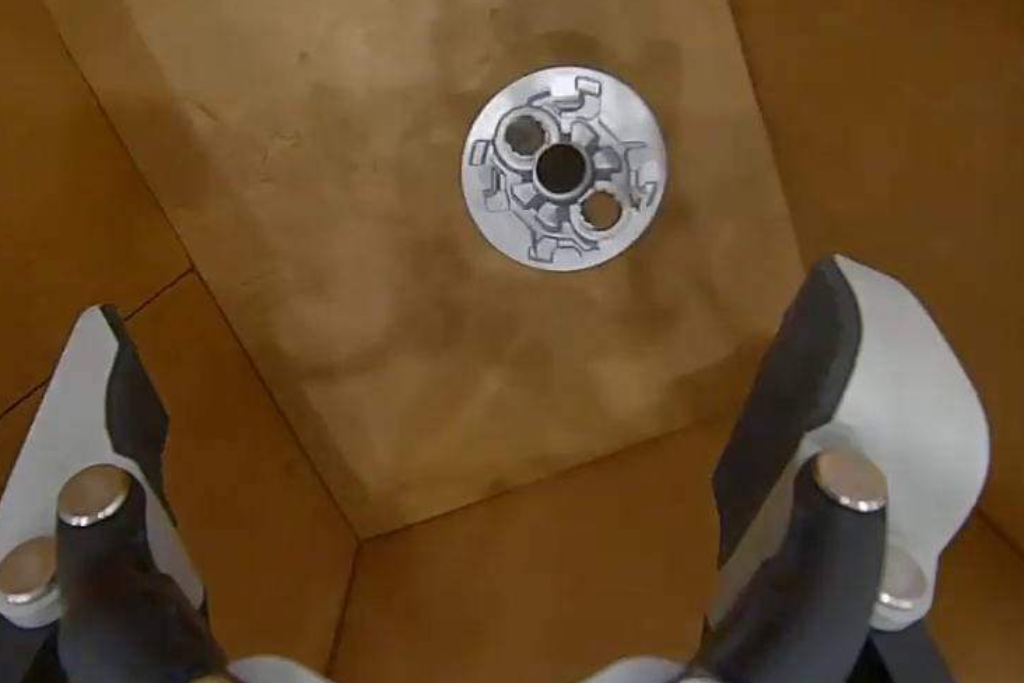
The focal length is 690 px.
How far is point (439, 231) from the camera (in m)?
0.26
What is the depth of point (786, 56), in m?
0.21
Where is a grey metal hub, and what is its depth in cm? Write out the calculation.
Position in the image: (565, 158)
Edges: (462, 167), (666, 167)
Apparent size = 666 - 462 = 204 px
Actual size ≈ 6.0 cm
Distance from the camera = focal length × actual size / apparent size = 690 × 6.0 / 204 = 20.3 cm
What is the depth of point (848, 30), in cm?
16.9
